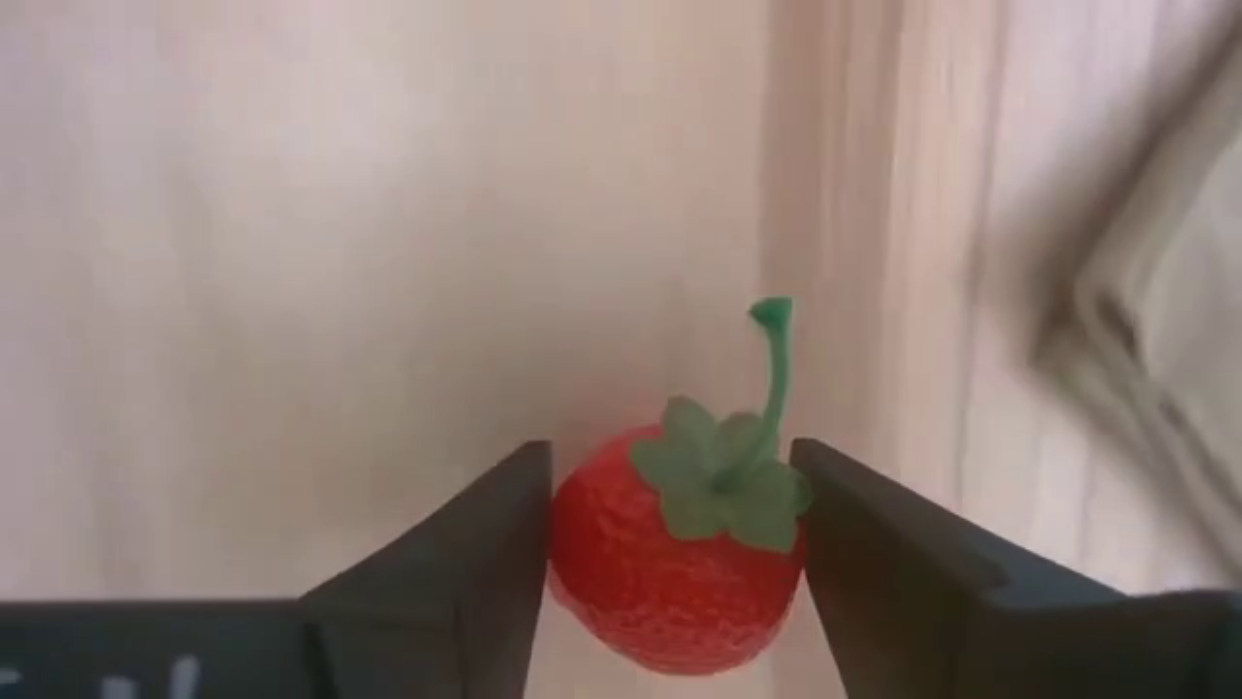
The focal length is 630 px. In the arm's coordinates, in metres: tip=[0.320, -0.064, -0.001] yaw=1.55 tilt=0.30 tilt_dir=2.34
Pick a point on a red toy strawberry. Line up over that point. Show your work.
Red toy strawberry: pixel (674, 552)
Going straight down, the gripper lands at: (676, 460)
Error right in the picture ≈ -0.007 m
Error up in the picture ≈ -0.006 m
Picture right, in the arm's axes = (cos(yaw), sin(yaw)) = (cos(1.55), sin(1.55)) = (0.021, 1.000)
Picture up, in the arm's axes = (-sin(yaw), cos(yaw)) = (-1.000, 0.021)
Move = error right * picture right + error up * picture up = -0.007 * (0.021, 1.000) + (-0.006) * (-1.000, 0.021) = (0.006, -0.007) m
Target = tip + move = (0.320, -0.064) + (0.006, -0.007) = (0.326, -0.071) m
Distance to move = sqrt(0.006^2 + (-0.007)^2) = 0.009 m
Already lined up (within 0.02 m)? 0.009 < 0.02, so yes
